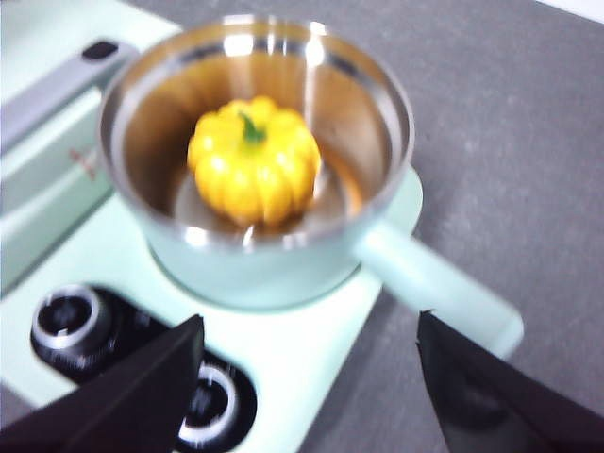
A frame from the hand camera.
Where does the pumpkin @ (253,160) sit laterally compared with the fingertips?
Roughly 0.033 m left for the pumpkin @ (253,160).
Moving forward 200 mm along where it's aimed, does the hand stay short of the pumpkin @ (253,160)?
no
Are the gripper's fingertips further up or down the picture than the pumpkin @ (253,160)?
The gripper's fingertips are further down in the picture.
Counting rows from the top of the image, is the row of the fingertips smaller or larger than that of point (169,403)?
The row number is smaller for the fingertips.
